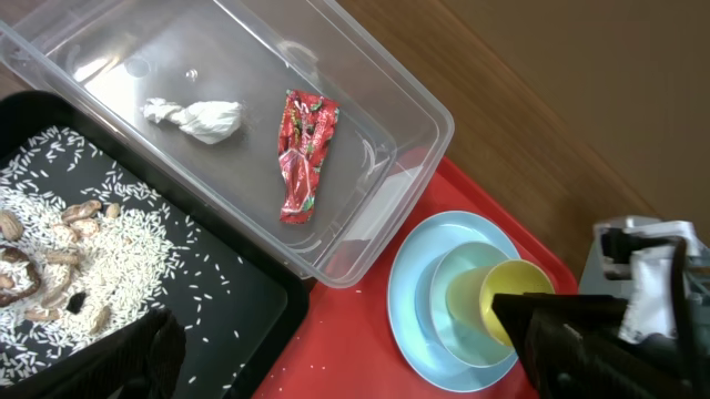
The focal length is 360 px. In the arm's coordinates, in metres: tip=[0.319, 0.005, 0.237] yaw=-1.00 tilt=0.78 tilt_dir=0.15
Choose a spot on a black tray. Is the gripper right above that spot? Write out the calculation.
Black tray: pixel (262, 309)
Spot straight below the gripper: (249, 299)
Offset right in the image ≈ 0.012 m
Offset up in the image ≈ -0.009 m
Image right, in the arm's axes = (cos(yaw), sin(yaw)) = (cos(-1.00), sin(-1.00)) = (0.540, -0.841)
Image up, in the arm's axes = (-sin(yaw), cos(yaw)) = (0.841, 0.540)
Move = offset right × image right + offset up × image up = 0.012 × (0.540, -0.841) + (-0.009) × (0.841, 0.540) = (-0.001, -0.015) m
Target = tip + move = (0.319, 0.005) + (-0.001, -0.015) = (0.318, -0.010) m
Length of the move = √((-0.001)² + (-0.015)²) = 0.015 m
Lined up (within 0.02 m)? 0.015 < 0.02, so yes
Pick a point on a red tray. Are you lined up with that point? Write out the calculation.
Red tray: pixel (341, 360)
Spot straight below the gripper: (249, 299)
Offset right in the image ≈ 0.088 m
Offset up in the image ≈ -0.055 m
Image right, in the arm's axes = (cos(yaw), sin(yaw)) = (cos(-1.00), sin(-1.00)) = (0.540, -0.841)
Image up, in the arm's axes = (-sin(yaw), cos(yaw)) = (0.841, 0.540)
Move = offset right × image right + offset up × image up = 0.088 × (0.540, -0.841) + (-0.055) × (0.841, 0.540) = (0.001, -0.104) m
Target = tip + move = (0.319, 0.005) + (0.001, -0.104) = (0.320, -0.099) m
Length of the move = √(0.001² + (-0.104)²) = 0.104 m
Lined up (within 0.02 m)? 0.104 ≥ 0.02, so no
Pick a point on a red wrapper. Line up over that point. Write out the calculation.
Red wrapper: pixel (308, 120)
Spot straight below the gripper: (249, 299)
Offset right in the image ≈ 0.043 m
Offset up in the image ≈ 0.174 m
Image right, in the arm's axes = (cos(yaw), sin(yaw)) = (cos(-1.00), sin(-1.00)) = (0.540, -0.841)
Image up, in the arm's axes = (-sin(yaw), cos(yaw)) = (0.841, 0.540)
Move = offset right × image right + offset up × image up = 0.043 × (0.540, -0.841) + 0.174 × (0.841, 0.540) = (0.170, 0.058) m
Target = tip + move = (0.319, 0.005) + (0.170, 0.058) = (0.489, 0.063) m
Length of the move = √(0.170² + 0.058²) = 0.180 m
Lined up before the move (within 0.02 m)? 0.180 ≥ 0.02, so no
